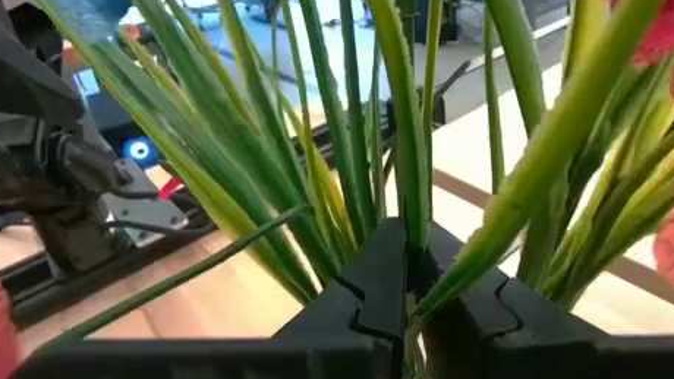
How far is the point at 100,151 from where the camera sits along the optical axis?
0.41 meters

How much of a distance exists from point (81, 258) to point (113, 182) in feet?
0.24

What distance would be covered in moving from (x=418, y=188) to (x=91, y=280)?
41.2 centimetres

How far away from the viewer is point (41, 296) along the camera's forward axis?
0.41 m

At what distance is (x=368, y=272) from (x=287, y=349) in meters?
0.04

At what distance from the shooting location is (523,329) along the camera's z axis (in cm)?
5.9

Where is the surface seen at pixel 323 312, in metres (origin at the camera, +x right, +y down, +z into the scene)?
(-0.002, 0.016, 0.065)

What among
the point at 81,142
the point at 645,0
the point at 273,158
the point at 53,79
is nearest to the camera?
the point at 645,0

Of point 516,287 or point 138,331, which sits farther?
point 138,331

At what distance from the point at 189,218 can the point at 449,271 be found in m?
0.43

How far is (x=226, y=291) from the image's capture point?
0.41 metres

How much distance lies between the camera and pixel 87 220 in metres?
0.41

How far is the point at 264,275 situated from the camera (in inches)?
16.56

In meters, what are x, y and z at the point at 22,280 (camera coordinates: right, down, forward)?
(-0.273, 0.079, 0.440)

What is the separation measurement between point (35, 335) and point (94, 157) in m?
0.15

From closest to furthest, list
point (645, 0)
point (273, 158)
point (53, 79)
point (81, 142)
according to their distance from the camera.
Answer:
point (645, 0) → point (273, 158) → point (53, 79) → point (81, 142)

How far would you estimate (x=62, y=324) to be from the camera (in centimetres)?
41.0

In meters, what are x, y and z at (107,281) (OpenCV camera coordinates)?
(-0.201, 0.080, 0.439)

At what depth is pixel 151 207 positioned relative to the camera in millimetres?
469

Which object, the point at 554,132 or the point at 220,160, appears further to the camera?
the point at 220,160

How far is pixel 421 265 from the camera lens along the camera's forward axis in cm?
8.9

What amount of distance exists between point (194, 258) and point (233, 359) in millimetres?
439
